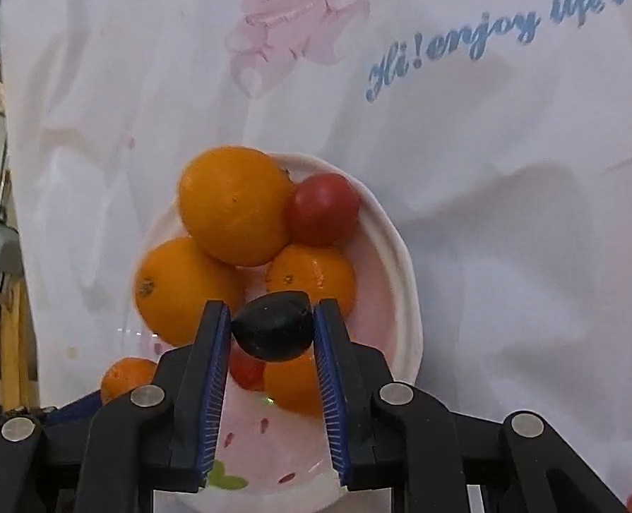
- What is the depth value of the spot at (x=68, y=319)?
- 30.7cm
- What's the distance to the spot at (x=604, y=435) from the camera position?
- 12.7cm
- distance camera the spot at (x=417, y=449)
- 6.7cm
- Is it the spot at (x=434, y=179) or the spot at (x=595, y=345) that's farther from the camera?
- the spot at (x=434, y=179)
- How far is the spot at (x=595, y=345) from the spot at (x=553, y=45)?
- 12.5cm
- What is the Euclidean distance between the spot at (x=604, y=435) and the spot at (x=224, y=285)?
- 19.1cm
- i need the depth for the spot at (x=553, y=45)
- 15.4cm
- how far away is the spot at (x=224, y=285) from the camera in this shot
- 22.3cm
